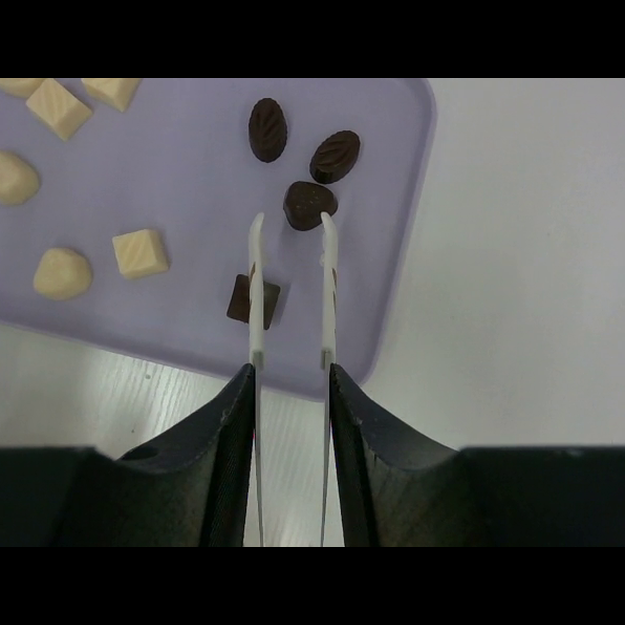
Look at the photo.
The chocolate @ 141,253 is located 15 centimeters from the end effector's fingertips.
